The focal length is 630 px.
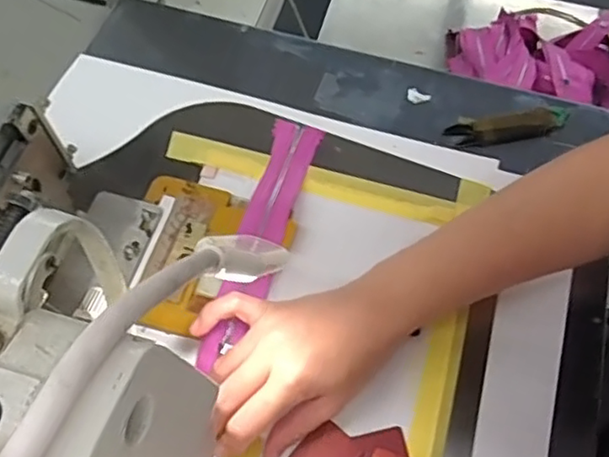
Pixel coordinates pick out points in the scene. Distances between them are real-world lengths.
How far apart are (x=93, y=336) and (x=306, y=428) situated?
0.250m

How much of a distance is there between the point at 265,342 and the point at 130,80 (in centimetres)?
29.1

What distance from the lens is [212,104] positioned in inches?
20.95

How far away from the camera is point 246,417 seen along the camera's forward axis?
1.197 feet

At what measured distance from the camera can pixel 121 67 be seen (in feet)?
1.827

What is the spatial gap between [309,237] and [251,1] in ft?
1.360

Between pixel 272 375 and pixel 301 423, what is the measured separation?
0.045 m

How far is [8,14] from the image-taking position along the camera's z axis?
1.996ft

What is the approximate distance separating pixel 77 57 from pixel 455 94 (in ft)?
1.060

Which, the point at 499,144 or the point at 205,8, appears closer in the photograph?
the point at 499,144

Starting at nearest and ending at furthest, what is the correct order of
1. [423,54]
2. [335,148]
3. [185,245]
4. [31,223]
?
[31,223] < [185,245] < [335,148] < [423,54]

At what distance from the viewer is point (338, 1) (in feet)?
3.095

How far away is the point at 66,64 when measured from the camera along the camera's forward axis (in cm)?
57.2

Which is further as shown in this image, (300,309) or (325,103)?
(325,103)

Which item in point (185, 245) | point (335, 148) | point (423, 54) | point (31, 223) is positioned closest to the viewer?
point (31, 223)

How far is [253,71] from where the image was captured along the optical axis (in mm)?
548

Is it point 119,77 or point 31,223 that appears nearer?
point 31,223

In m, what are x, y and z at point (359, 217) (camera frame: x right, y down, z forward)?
(0.042, -0.008, 0.482)

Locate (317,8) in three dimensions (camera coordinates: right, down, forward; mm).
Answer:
(39, -645, 1874)

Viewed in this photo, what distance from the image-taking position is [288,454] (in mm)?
395

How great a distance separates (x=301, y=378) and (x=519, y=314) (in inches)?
6.82

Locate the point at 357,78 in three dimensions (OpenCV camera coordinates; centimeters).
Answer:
(4.6, -12.8, 54.2)

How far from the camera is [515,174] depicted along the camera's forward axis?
0.498 meters
